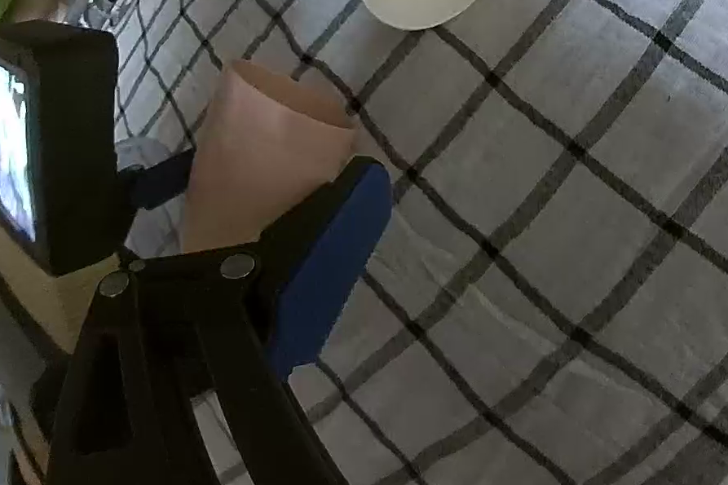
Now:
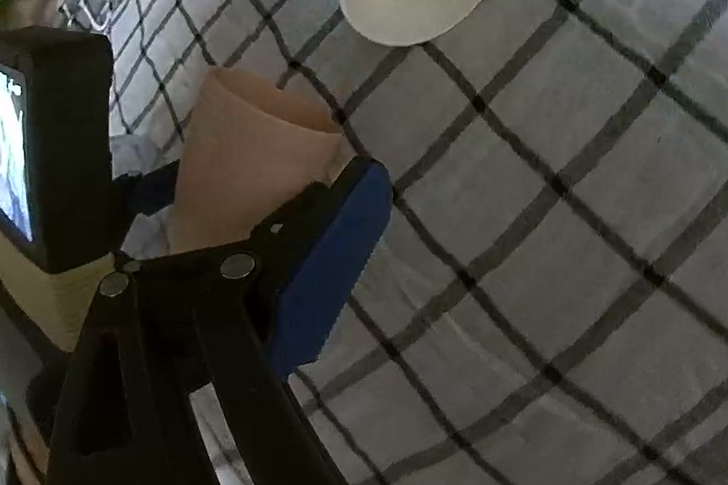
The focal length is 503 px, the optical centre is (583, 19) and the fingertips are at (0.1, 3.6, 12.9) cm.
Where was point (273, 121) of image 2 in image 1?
[286, 114]
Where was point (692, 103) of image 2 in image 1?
[697, 63]
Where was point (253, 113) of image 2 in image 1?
[266, 108]
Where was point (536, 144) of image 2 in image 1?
[551, 113]
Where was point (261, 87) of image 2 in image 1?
[273, 82]
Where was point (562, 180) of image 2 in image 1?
[578, 144]
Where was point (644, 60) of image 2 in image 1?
[649, 27]
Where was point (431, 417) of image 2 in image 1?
[461, 395]
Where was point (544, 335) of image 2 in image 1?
[570, 298]
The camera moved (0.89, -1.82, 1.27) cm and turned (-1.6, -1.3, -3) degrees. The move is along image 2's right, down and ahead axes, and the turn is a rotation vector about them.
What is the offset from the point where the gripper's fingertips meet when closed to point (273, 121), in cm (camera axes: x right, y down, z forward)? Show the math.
Match in image 1: (286, 114)
Lens distortion: too large to triangulate
Estimated depth ~ 17.6 cm
Right of the camera ~ -12.8 cm
Down from the camera ~ 4.2 cm
From the fingertips = (right, down, depth) - fingertips = (-12.8, 4.2, 17.6) - (0.1, 3.6, 12.9) = (-12.9, 0.6, 4.7) cm
Would the fingertips close on that exact spot? no
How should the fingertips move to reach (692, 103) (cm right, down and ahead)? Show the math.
Match in image 1: (697, 63)
Lens distortion: small
Corrected for the turn = (697, 63) rotated by (1.6, 1.3, 3) degrees = (707, 55)
Disparity in y = 55 - 103 = -48 px
Pixels from centre = 55 - 19 = 36 px
Depth = (focal length * move down - pixels from centre * move ahead) / disparity = (503 * (-1.82) - 36 * 1.27) / (-48) = (-915.46 - 45.72) / (-48) = -961.18 / (-48) = 20.0 cm
Right of the camera ~ 4.5 cm
Down from the camera ~ 3.4 cm
From the fingertips = (right, down, depth) - fingertips = (4.5, 3.4, 20.0) - (0.1, 3.6, 12.9) = (4.4, -0.2, 7.1) cm
Would the fingertips close on that exact spot? no
